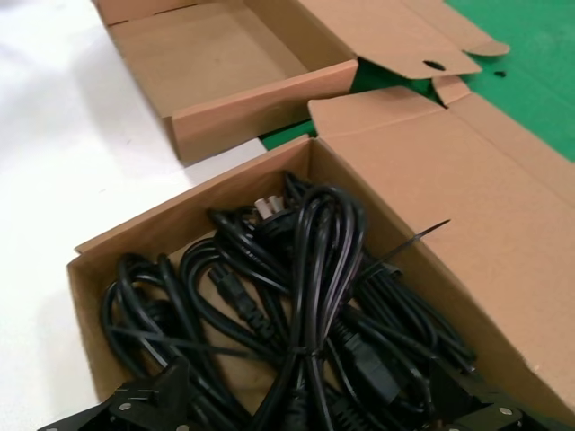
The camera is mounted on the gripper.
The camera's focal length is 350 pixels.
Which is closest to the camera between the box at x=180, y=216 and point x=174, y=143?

The box at x=180, y=216

